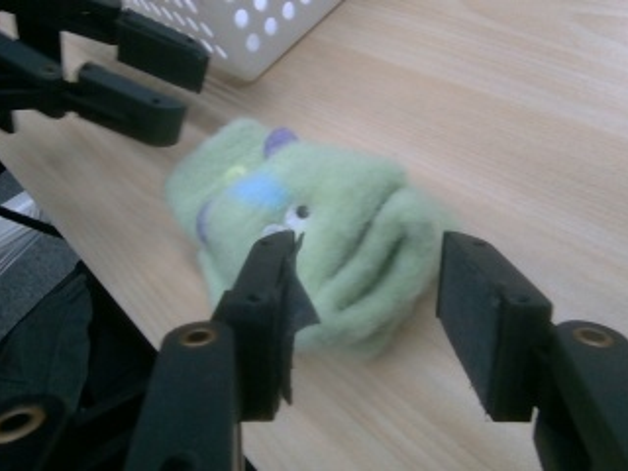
depth of the point at (271,252) ... 9.6 centimetres
the point at (336,205) distance from viewpoint ... 15.4 centimetres
the point at (138,101) range from camera ... 17.5 centimetres
lens-to-point at (330,299) distance ... 14.9 centimetres
